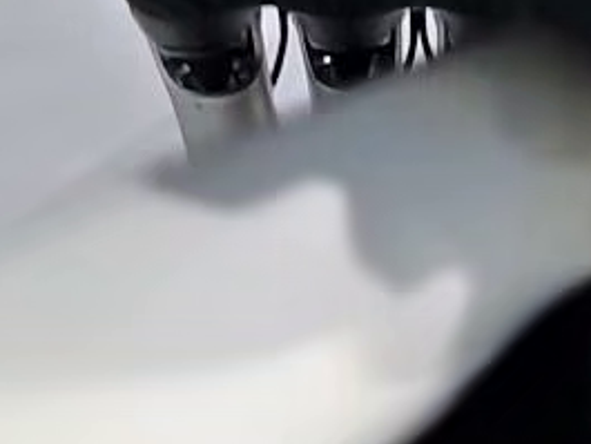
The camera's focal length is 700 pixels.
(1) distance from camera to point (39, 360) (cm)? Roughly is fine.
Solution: About 8 centimetres.
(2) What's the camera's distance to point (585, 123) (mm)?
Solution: Somewhere near 77 millimetres.
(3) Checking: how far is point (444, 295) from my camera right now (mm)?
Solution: It's roughly 78 millimetres from the lens.
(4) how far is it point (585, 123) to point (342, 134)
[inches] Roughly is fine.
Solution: I'd say 1 inch.
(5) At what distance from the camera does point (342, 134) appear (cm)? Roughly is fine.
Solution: Roughly 9 centimetres from the viewpoint.
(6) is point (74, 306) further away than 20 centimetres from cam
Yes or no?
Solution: no
